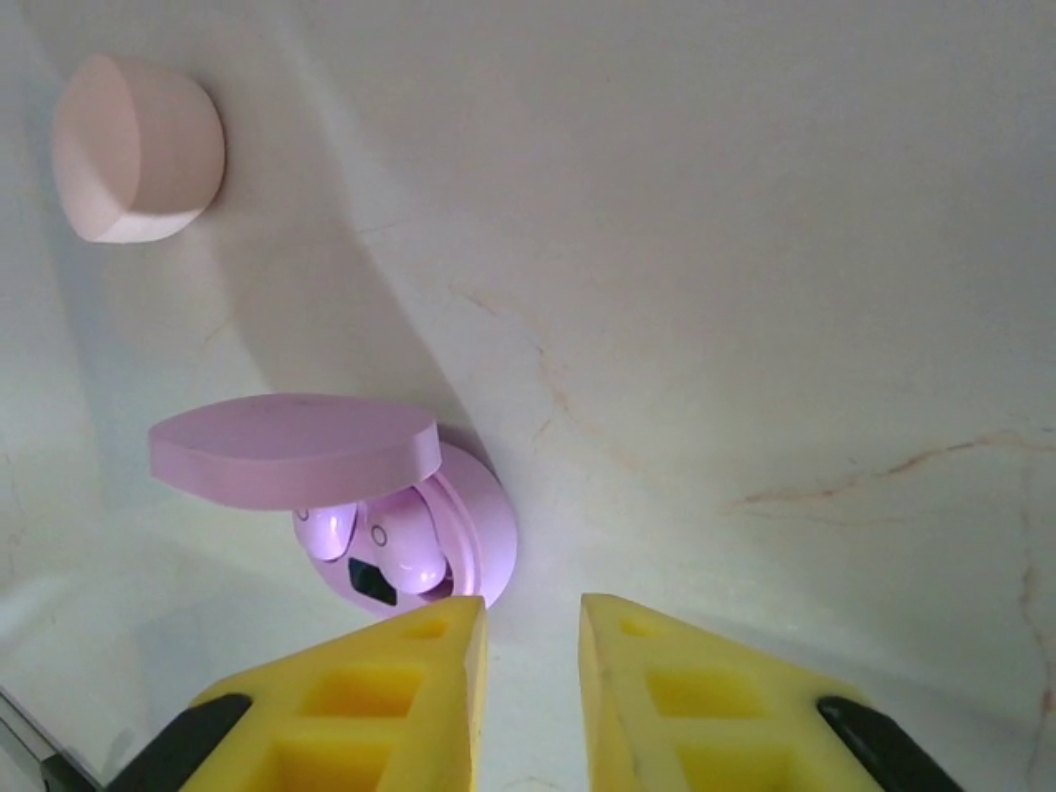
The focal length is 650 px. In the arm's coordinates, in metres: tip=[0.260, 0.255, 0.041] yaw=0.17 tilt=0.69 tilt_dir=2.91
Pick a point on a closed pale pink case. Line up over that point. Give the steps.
Closed pale pink case: pixel (136, 146)
Spot straight below the gripper: (635, 552)
Gap right in the picture ≈ -0.122 m
Gap up in the picture ≈ 0.079 m
Picture right, in the arm's axes = (cos(yaw), sin(yaw)) = (cos(0.17), sin(0.17)) = (0.986, 0.169)
Picture up, in the arm's axes = (-sin(yaw), cos(yaw)) = (-0.169, 0.986)
Move = gap right * picture right + gap up * picture up = -0.122 * (0.986, 0.169) + 0.079 * (-0.169, 0.986) = (-0.134, 0.057) m
New position = tip + move = (0.260, 0.255) + (-0.134, 0.057) = (0.126, 0.312) m
Length of the move = sqrt((-0.134)^2 + 0.057^2) = 0.146 m
Lined up already (within 0.02 m)? 0.146 >= 0.02, so no
